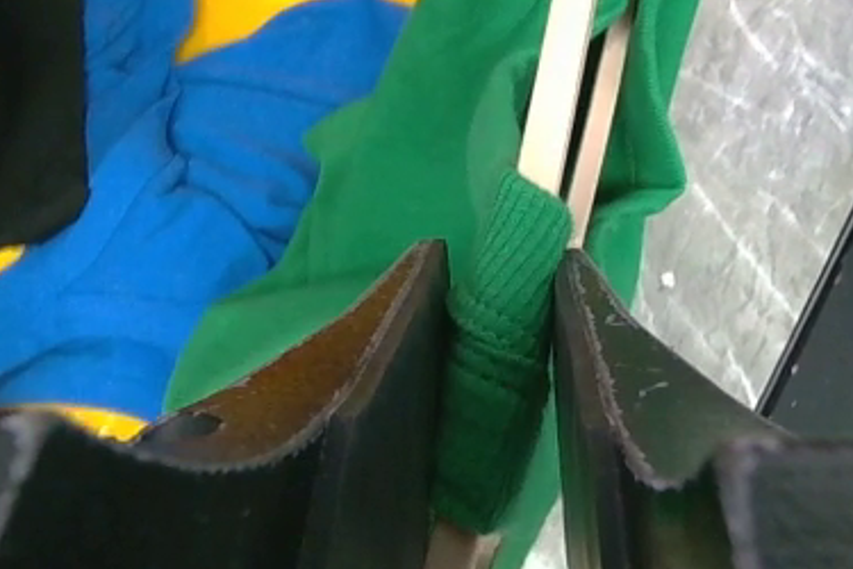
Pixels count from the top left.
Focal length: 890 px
Looking at this photo, which direction (right or left) should the gripper shift to line up with the blue garment located at (203, 180)?
Left.
Will the fingertips go beyond the blue garment located at (203, 180) if the gripper is pushed forward 10 cm? Write 1 for yes and 0 for no.
0
